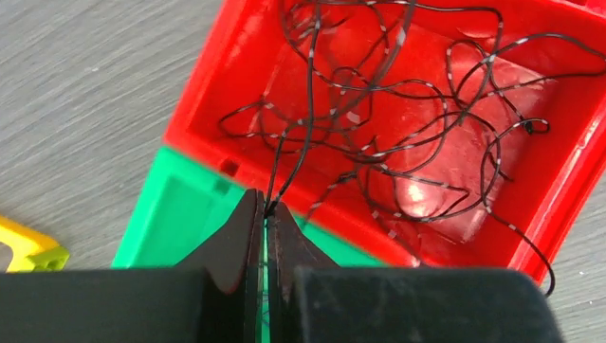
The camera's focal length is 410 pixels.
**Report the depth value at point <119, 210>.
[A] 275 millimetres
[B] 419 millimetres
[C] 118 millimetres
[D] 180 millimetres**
A

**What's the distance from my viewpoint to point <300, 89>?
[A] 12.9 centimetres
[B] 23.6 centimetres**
B

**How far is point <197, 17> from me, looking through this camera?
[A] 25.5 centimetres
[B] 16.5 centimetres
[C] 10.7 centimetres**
A

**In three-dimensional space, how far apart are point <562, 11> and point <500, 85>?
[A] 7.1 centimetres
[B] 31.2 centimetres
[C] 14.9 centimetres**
A

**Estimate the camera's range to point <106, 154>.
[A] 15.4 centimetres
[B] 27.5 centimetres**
B

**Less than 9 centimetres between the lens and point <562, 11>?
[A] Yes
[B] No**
B

